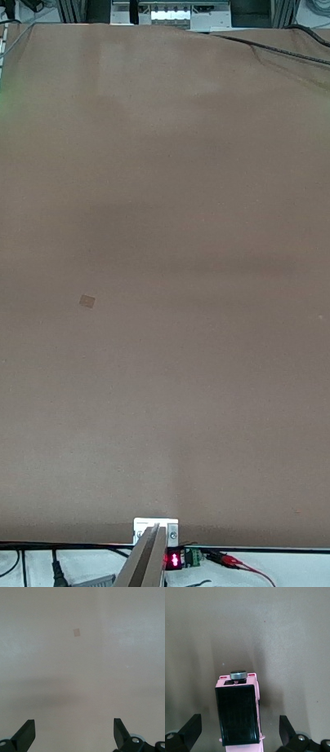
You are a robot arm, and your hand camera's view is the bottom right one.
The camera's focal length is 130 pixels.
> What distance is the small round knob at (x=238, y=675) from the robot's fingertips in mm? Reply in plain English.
About 56 millimetres.
